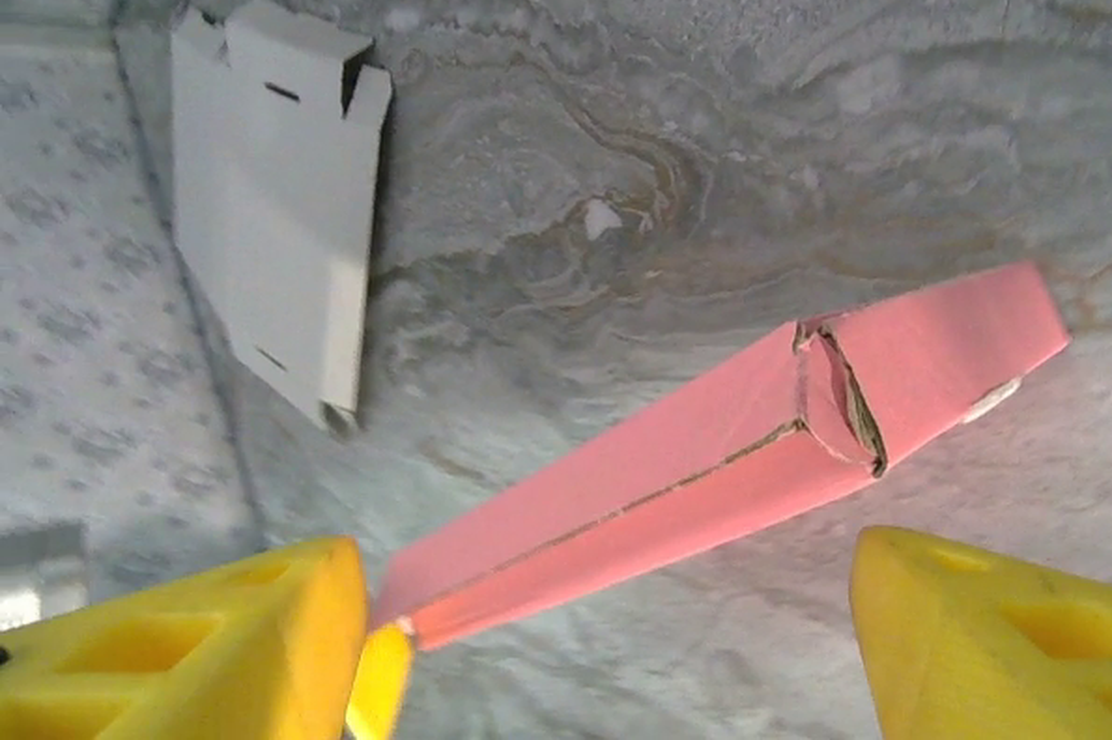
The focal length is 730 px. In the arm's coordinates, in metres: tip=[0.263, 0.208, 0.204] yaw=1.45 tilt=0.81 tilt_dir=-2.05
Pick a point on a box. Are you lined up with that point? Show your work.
Box: pixel (748, 443)
Spot straight below the gripper: (788, 462)
Error right in the image ≈ -0.007 m
Error up in the image ≈ 0.001 m
Image right, in the arm's axes = (cos(yaw), sin(yaw)) = (cos(1.45), sin(1.45)) = (0.121, 0.993)
Image up, in the arm's axes = (-sin(yaw), cos(yaw)) = (-0.993, 0.121)
Move = error right · image right + error up · image up = -0.007 · (0.121, 0.993) + 0.001 · (-0.993, 0.121) = (-0.002, -0.007) m
Goal = tip + move = (0.263, 0.208) + (-0.002, -0.007) = (0.261, 0.201) m
Length of the move = √((-0.002)² + (-0.007)²) = 0.007 m
Lined up (within 0.02 m)? 0.007 < 0.02, so yes
